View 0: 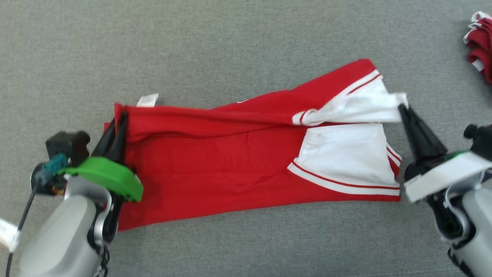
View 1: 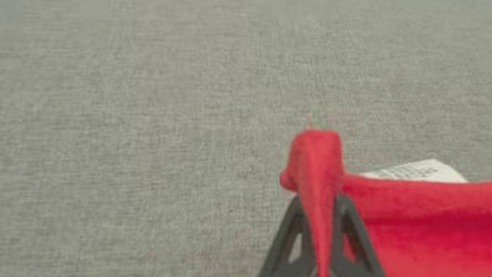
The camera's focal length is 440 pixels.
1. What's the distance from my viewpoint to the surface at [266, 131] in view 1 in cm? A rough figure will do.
around 18 cm
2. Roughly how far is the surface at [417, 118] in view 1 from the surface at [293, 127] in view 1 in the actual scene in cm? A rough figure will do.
around 6 cm
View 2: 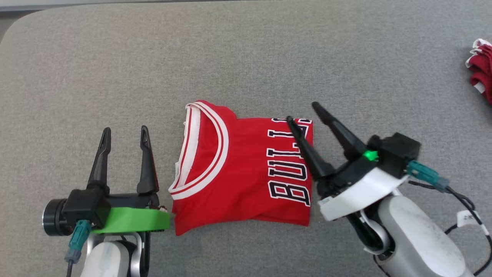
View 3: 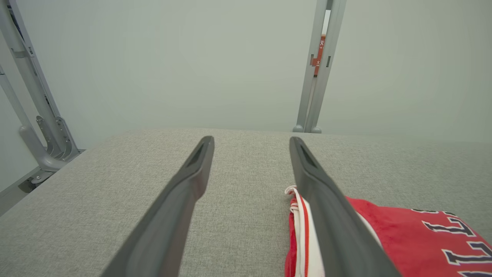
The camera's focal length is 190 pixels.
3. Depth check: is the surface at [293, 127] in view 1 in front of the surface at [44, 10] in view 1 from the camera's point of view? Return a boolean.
true
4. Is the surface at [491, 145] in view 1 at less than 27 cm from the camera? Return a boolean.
true
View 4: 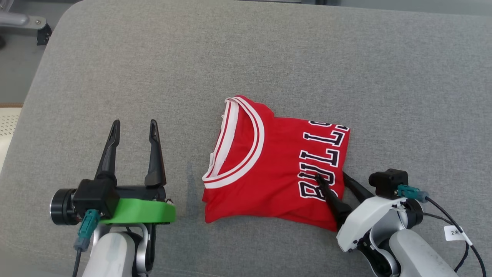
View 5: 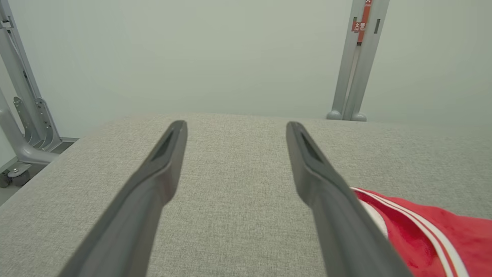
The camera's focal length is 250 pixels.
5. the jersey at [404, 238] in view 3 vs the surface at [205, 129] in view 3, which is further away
the surface at [205, 129] in view 3
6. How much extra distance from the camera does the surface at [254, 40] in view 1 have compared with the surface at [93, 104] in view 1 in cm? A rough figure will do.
around 4 cm
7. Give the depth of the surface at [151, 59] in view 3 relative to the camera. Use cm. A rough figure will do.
around 63 cm
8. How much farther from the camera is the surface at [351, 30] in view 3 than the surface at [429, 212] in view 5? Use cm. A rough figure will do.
34 cm
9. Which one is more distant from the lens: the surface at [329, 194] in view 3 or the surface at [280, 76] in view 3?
the surface at [280, 76] in view 3
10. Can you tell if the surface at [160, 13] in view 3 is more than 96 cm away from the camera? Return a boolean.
false
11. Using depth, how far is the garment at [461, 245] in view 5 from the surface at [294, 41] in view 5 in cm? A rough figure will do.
around 56 cm
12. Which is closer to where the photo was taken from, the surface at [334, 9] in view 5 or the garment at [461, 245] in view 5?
the garment at [461, 245] in view 5
